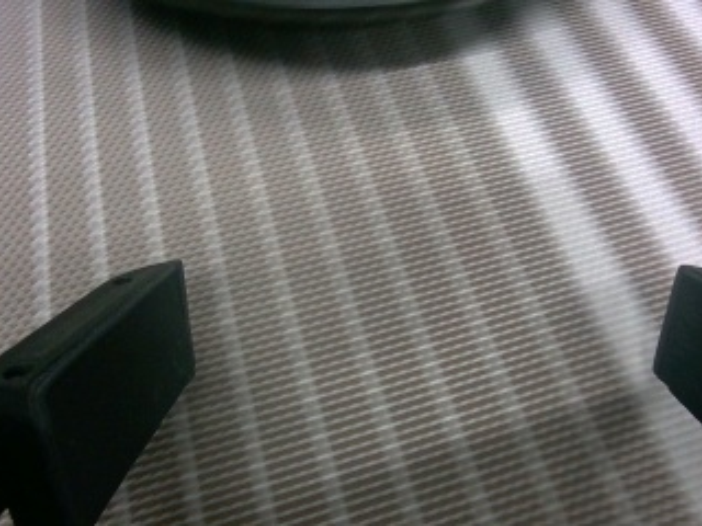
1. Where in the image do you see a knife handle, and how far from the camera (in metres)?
Knife handle not found.
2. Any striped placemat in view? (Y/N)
Y.
